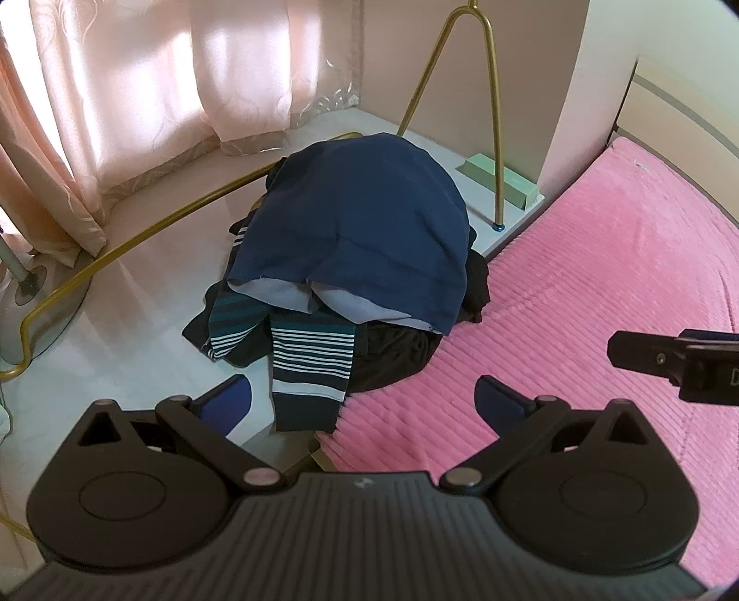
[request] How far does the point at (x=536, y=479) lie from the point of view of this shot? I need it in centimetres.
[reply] 6.0 centimetres from the camera.
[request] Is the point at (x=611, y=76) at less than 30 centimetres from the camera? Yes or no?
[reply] No.
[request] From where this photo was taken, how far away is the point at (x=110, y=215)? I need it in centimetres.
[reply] Maybe 65.7 centimetres.
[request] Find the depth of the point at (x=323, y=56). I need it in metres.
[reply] Close to 0.741 metres.
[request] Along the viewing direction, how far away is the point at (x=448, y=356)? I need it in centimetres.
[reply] About 46.8 centimetres.
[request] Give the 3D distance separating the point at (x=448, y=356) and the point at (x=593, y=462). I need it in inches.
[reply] It's about 16.3 inches.
